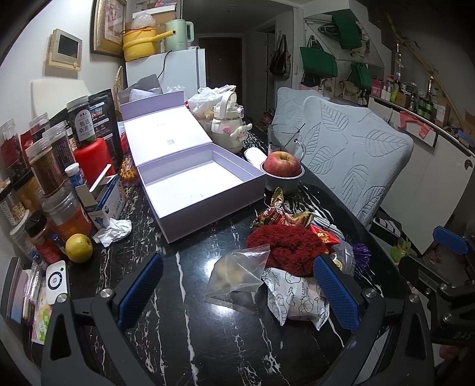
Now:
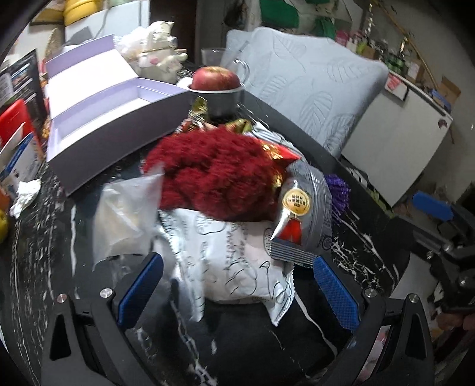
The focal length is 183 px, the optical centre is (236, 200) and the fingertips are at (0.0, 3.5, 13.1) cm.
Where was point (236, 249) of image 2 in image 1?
[305, 291]
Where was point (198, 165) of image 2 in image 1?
[288, 247]
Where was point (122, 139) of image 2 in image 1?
[217, 208]
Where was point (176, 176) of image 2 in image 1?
[273, 251]
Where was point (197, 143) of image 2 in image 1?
[287, 235]
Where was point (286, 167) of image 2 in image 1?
[331, 246]
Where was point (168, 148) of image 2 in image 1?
[268, 233]
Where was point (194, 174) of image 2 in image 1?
[285, 252]
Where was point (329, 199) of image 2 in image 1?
[353, 265]
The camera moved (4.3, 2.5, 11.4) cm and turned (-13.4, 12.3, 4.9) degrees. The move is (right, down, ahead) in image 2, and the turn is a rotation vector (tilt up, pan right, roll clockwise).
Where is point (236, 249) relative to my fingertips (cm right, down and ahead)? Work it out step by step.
Match in image 1: (305, 291)
Lens distortion: too large to triangulate
Depth ≈ 10.0 cm
Right of the camera = (x - centre x) * depth / focal length = (236 - 236) * 10.0 / 183 = 0.0 cm
Down from the camera = (y - centre y) * depth / focal length = (249 - 200) * 10.0 / 183 = 2.7 cm
Offset = (right, down, depth) - fingertips = (0.0, 2.7, 10.0) - (0.0, 3.5, 13.1) = (0.0, -0.8, -3.1) cm
Between the fingers? maybe
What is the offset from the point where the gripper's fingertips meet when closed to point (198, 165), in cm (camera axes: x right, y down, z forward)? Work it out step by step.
Match in image 1: (288, 247)
Lens distortion: too large to triangulate
Depth ≈ 11.4 cm
Right of the camera = (x - centre x) * depth / focal length = (198 - 236) * 11.4 / 183 = -2.4 cm
Down from the camera = (y - centre y) * depth / focal length = (165 - 200) * 11.4 / 183 = -2.2 cm
Offset = (right, down, depth) - fingertips = (-2.4, -2.2, 11.4) - (0.0, 3.5, 13.1) = (-2.4, -5.7, -1.7) cm
Between the fingers? no
